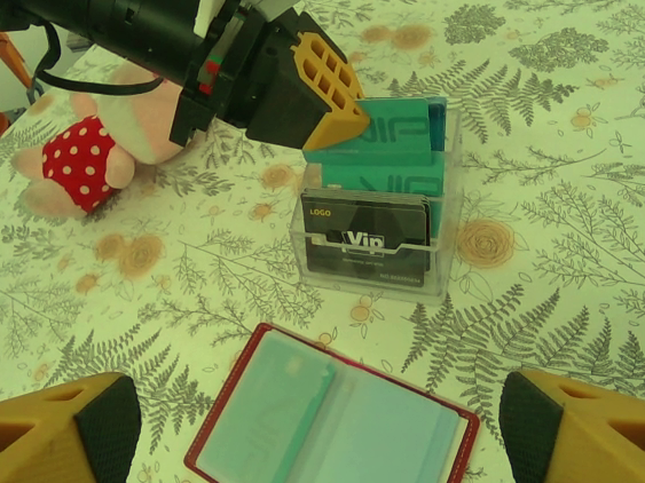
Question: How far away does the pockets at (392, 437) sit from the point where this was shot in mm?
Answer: 261 mm

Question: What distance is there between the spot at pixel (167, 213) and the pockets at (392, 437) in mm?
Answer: 284 mm

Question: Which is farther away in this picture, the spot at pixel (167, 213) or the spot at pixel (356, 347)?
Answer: the spot at pixel (167, 213)

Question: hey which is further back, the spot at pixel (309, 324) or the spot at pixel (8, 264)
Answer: the spot at pixel (8, 264)

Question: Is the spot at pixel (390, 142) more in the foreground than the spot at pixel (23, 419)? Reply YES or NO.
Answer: NO

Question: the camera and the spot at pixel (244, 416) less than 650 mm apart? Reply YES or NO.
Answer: YES

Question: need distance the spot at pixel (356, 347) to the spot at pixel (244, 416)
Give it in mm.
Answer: 85 mm

